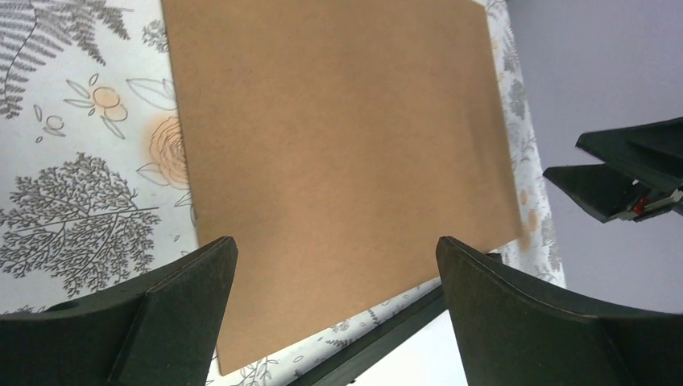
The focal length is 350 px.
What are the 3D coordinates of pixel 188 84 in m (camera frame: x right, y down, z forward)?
(-0.086, -0.063, 0.191)

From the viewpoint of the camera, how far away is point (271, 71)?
8.95 inches

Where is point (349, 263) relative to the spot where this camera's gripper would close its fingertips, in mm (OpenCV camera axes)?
(7, 30, 104)

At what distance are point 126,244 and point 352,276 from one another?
14.6cm

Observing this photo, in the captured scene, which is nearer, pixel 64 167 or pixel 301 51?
pixel 64 167

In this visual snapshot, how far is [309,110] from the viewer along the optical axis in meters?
0.244

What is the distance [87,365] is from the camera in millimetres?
62

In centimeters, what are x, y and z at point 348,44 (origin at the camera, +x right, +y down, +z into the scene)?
(0.4, -12.2, 27.7)

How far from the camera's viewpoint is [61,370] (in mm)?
57

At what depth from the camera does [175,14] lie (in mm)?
191

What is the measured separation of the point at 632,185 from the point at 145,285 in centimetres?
45.4

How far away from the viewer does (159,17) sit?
7.30 inches

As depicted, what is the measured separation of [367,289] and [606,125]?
1.564 feet

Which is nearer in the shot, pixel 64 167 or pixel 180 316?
pixel 180 316

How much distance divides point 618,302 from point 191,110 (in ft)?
2.206

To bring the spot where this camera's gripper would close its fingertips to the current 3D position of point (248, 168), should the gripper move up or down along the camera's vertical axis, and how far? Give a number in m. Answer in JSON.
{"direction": "up", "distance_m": 0.036}

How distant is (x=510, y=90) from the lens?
47.7 centimetres

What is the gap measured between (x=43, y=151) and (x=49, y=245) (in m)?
0.041

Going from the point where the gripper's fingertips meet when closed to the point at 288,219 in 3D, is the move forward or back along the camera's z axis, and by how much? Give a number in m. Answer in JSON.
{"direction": "forward", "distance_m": 0.074}

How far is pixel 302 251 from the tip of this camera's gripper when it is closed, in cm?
8.4

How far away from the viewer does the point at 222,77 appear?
0.205m

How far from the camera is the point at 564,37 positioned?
515mm

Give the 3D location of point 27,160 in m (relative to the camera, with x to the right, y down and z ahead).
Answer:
(-0.134, -0.015, 0.145)

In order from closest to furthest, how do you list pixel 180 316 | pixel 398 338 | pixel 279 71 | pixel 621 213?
pixel 180 316, pixel 279 71, pixel 398 338, pixel 621 213

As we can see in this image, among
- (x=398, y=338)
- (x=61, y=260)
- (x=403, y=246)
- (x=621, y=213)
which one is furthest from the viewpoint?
(x=621, y=213)

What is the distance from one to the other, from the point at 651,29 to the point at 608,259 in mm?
332

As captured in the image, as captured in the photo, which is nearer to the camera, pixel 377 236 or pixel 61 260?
pixel 61 260
